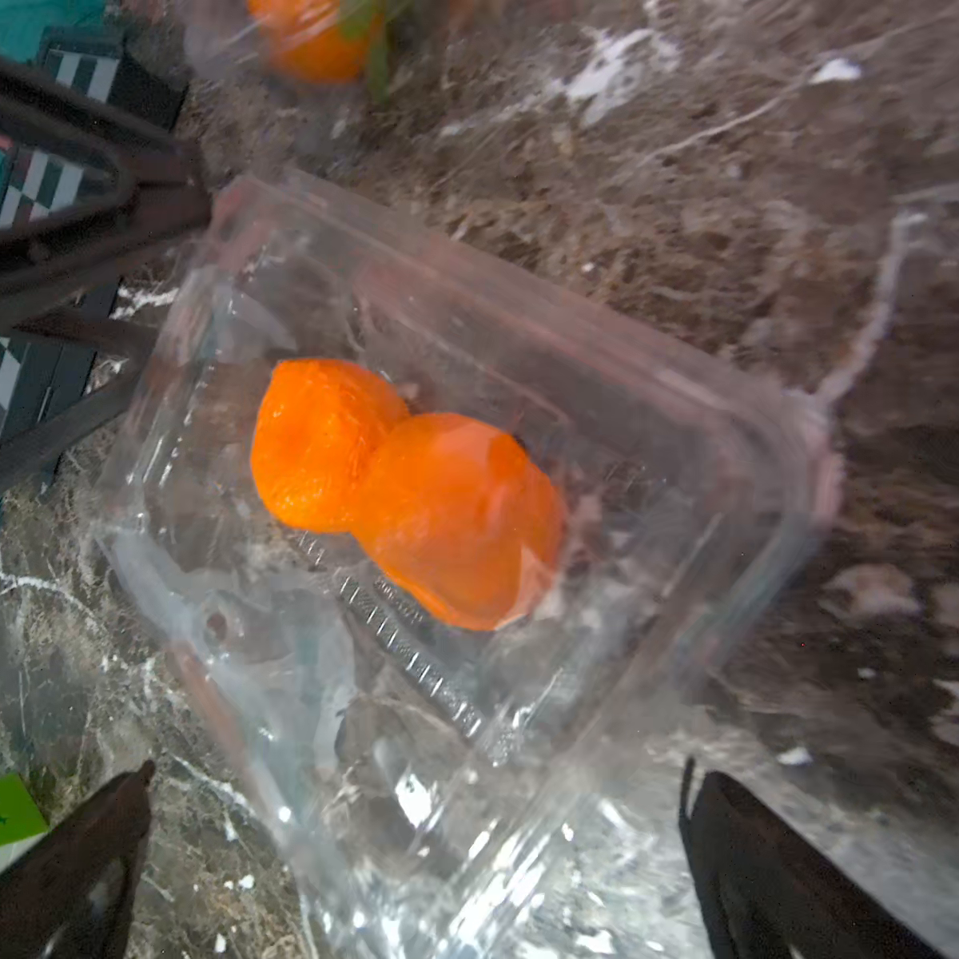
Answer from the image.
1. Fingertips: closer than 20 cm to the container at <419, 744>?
yep
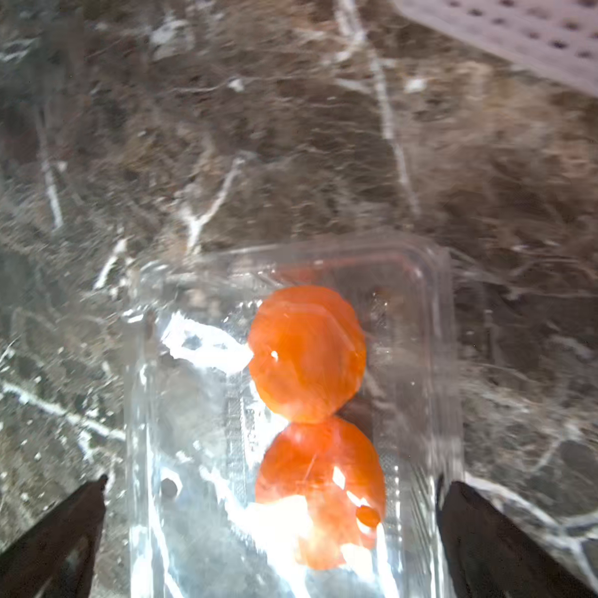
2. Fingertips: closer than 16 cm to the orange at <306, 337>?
yep
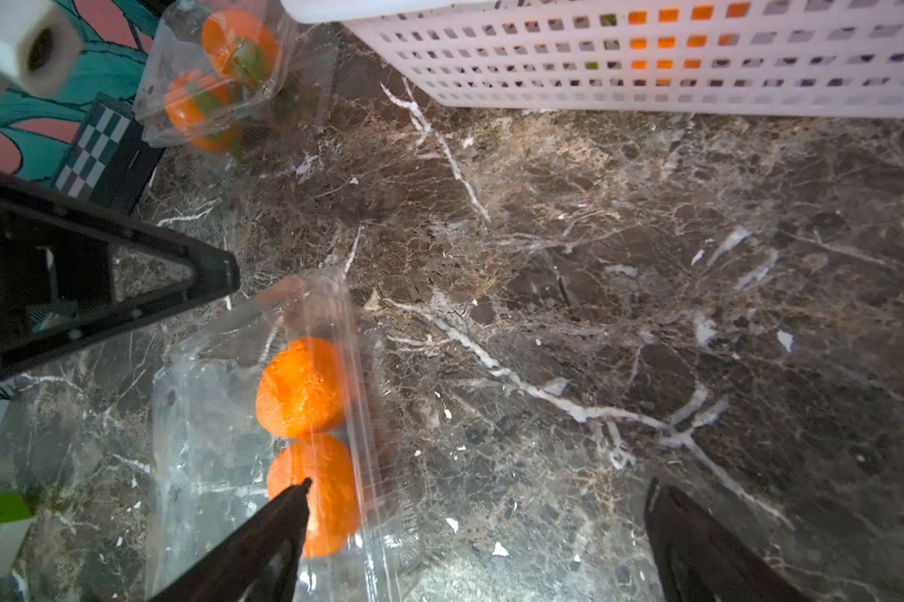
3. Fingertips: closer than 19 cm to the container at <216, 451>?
nope
